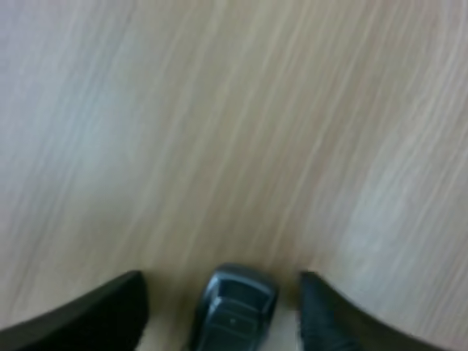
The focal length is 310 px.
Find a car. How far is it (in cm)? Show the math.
Location: (228, 327)
Edge pixels: (194, 322), (260, 344)
Size in pixels = √((260 − 194)² + (344 − 322)²) = 70 px
Real size ≈ 1.9 cm
Distance from the camera = focal length × real size / size in pixels = 310 × 1.9 / 70 = 8.4 cm
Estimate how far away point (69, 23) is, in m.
0.085
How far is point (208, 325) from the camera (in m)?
0.085
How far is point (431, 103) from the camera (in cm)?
9.5
